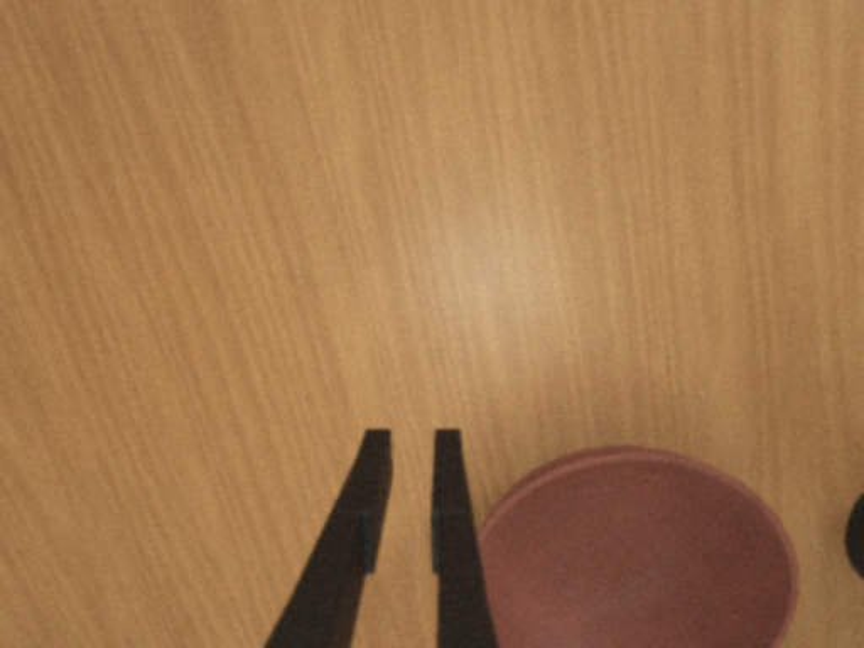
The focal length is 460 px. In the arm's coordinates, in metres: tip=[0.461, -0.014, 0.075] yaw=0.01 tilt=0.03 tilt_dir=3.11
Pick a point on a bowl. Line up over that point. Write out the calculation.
Bowl: pixel (637, 556)
Spot straight below the gripper: (431, 354)
Offset right in the image ≈ 0.104 m
Offset up in the image ≈ -0.108 m
Image right, in the arm's axes = (cos(yaw), sin(yaw)) = (cos(0.01), sin(0.01)) = (1.000, 0.010)
Image up, in the arm's axes = (-sin(yaw), cos(yaw)) = (-0.010, 1.000)
Move = offset right * image right + offset up * image up = 0.104 * (1.000, 0.010) + (-0.108) * (-0.010, 1.000) = (0.105, -0.107) m
New position = tip + move = (0.461, -0.014) + (0.105, -0.107) = (0.566, -0.121) m
Distance to move = sqrt(0.105^2 + (-0.107)^2) = 0.150 m
Already lined up (within 0.02 m)? 0.150 >= 0.02, so no
